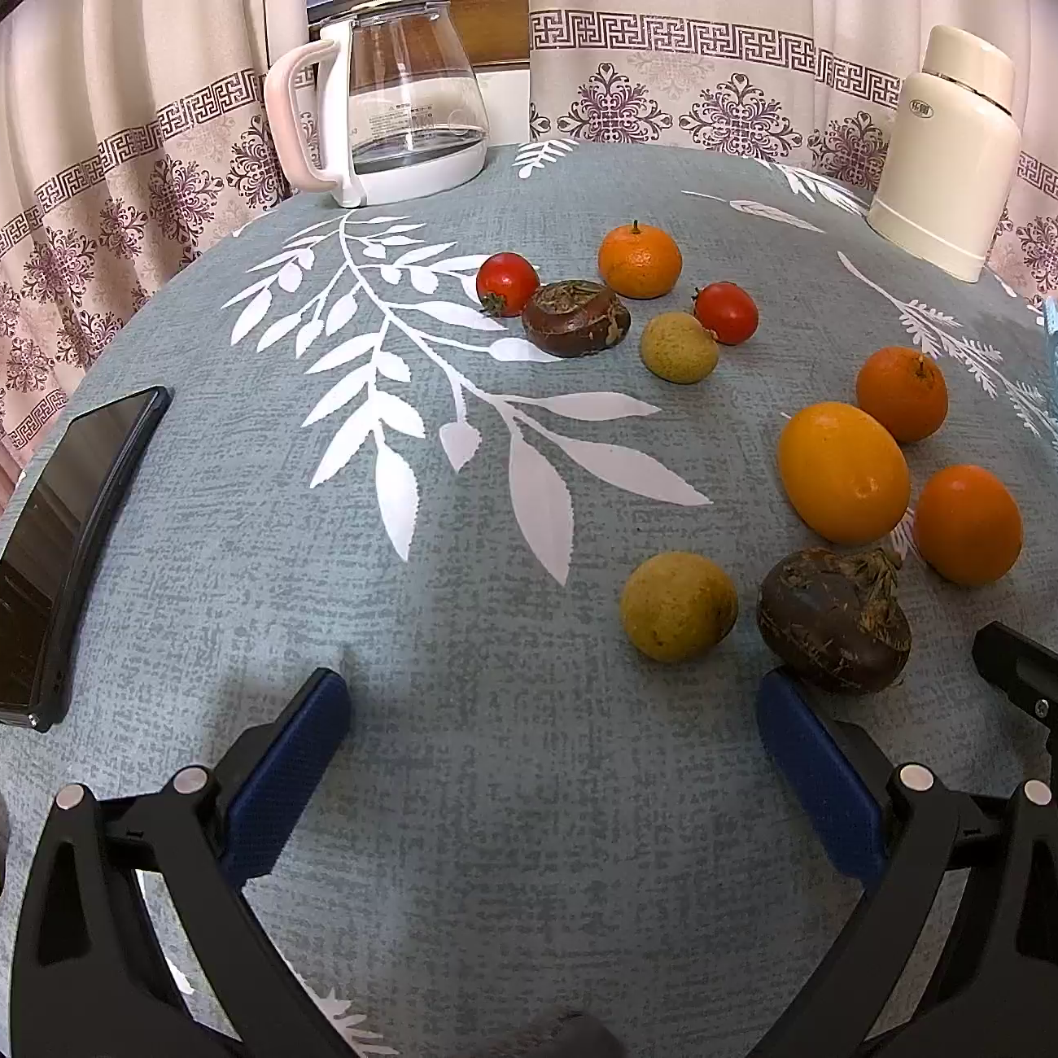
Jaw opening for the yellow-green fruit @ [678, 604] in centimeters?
2.6 centimetres
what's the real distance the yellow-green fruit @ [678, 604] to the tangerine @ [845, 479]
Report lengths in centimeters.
6.3 centimetres
